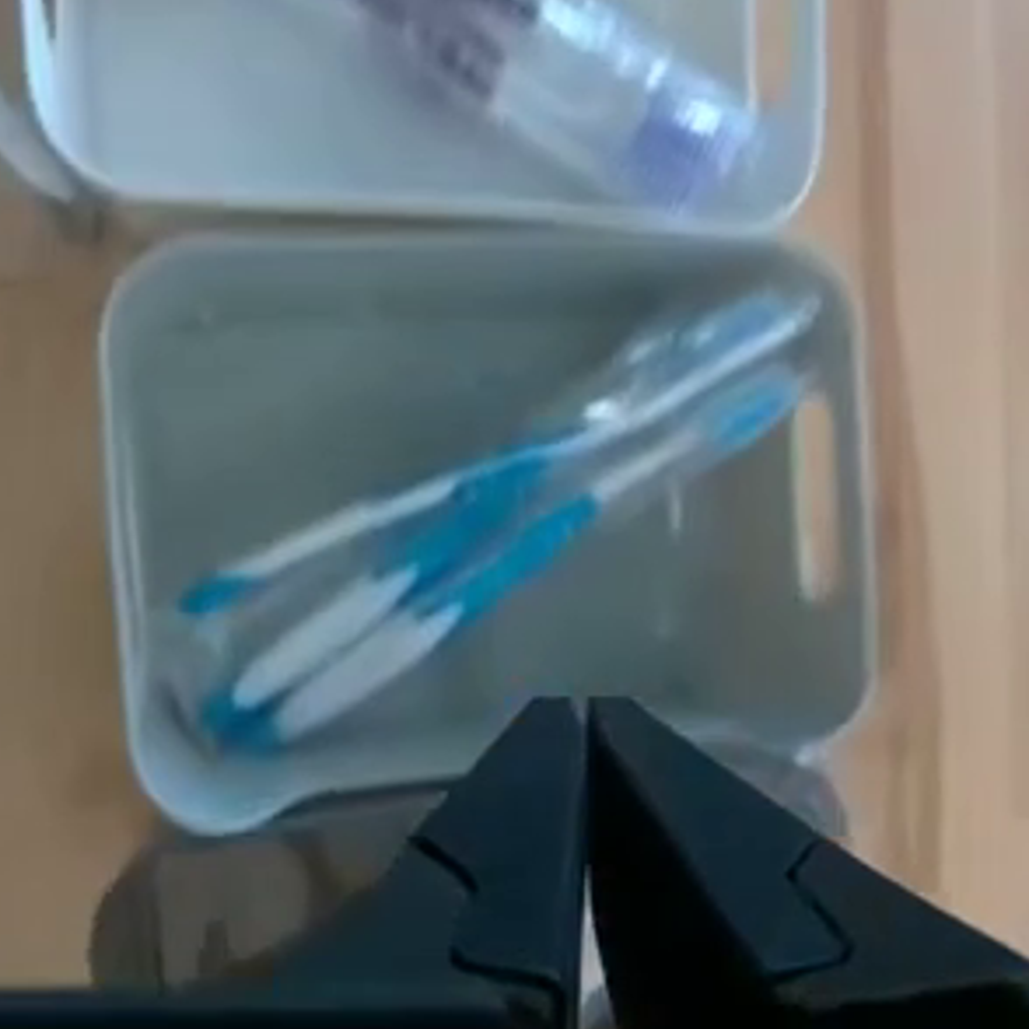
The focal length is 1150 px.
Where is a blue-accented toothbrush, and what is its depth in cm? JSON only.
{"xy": [757, 407], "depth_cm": 31.3}
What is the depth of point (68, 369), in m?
0.326
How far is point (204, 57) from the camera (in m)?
0.325
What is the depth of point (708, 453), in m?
0.319
